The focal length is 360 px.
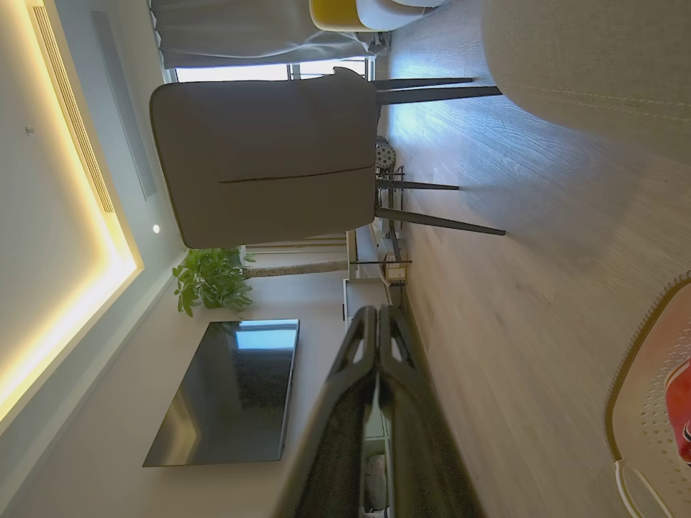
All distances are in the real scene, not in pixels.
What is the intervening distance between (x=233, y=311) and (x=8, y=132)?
2.025 m

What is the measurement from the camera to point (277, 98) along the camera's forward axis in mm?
828

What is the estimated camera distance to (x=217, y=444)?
6.976 feet

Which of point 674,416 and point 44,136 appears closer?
point 674,416

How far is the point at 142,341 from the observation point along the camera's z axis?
322.8 centimetres

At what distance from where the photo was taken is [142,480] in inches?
84.11

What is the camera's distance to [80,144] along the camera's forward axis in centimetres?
298.8

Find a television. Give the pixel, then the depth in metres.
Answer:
(232, 392), 2.432 metres

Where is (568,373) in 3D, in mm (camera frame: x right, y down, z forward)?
(488, 251, 736)

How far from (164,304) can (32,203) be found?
142.5cm

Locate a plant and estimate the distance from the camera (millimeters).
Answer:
[210,284], 3451 millimeters

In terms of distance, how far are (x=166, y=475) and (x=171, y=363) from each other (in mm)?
983

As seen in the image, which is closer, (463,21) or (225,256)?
(463,21)

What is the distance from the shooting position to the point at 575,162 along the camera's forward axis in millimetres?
683

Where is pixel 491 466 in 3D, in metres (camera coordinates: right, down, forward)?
(0.513, 0.734, 1.203)

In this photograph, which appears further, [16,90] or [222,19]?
[222,19]

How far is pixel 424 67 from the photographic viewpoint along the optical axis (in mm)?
1946

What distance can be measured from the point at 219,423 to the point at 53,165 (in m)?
2.309

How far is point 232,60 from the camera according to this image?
10.408 ft
